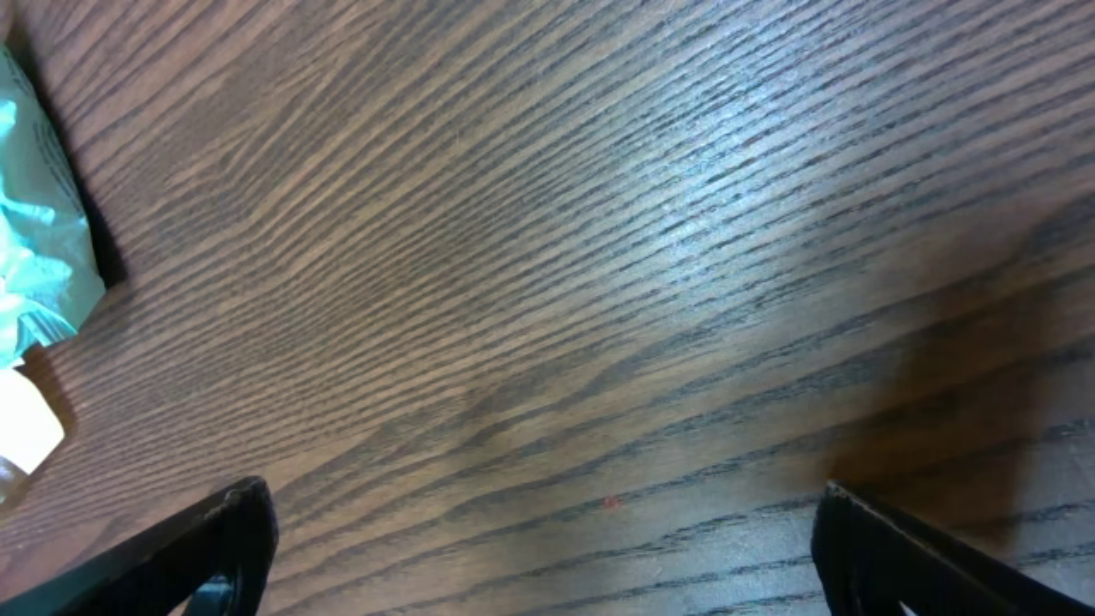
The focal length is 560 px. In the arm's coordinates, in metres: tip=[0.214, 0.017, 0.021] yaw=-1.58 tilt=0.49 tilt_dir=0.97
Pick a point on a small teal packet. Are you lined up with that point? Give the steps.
Small teal packet: at (52, 283)
Where the gripper would land: (600, 440)
Offset right in the image ≈ -0.181 m
Offset up in the image ≈ 0.027 m
Image right, in the arm's axes = (cos(yaw), sin(yaw)) = (cos(-1.58), sin(-1.58)) = (-0.009, -1.000)
Image up, in the arm's axes = (-sin(yaw), cos(yaw)) = (1.000, -0.009)
Move = offset right × image right + offset up × image up = -0.181 × (-0.009, -1.000) + 0.027 × (1.000, -0.009) = (0.029, 0.181) m
Target = tip + move = (0.214, 0.017) + (0.029, 0.181) = (0.243, 0.198) m
Distance to move = √(0.029² + 0.181²) = 0.183 m
Lined up (within 0.02 m)? 0.183 ≥ 0.02, so no
